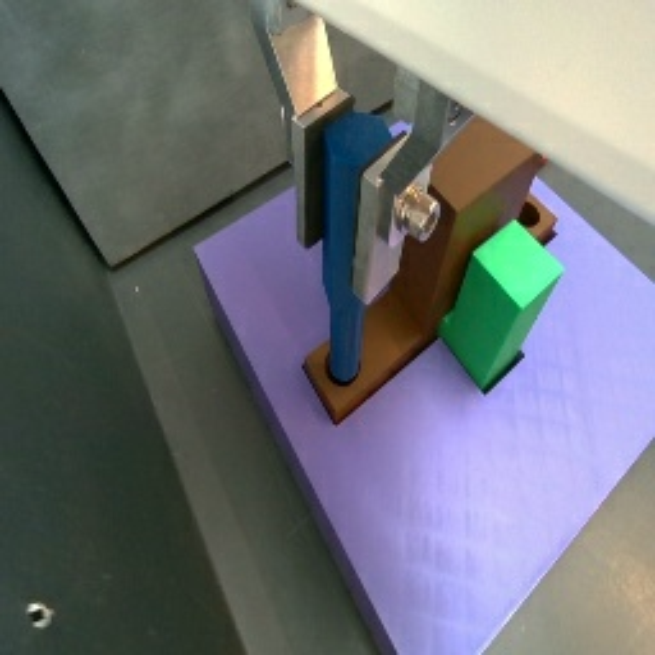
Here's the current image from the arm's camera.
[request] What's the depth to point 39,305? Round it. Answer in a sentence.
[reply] Measured from the camera, point 39,305 is 21 centimetres away.
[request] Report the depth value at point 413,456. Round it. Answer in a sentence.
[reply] Along the camera's viewing axis, point 413,456 is 20 centimetres out.
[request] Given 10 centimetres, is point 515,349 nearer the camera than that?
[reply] No.
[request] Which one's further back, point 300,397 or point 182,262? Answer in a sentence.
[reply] Comparing how far point 300,397 and point 182,262 are from the camera, the farther is point 182,262.
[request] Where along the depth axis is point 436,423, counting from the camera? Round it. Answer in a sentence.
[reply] The depth at point 436,423 is 21 centimetres.
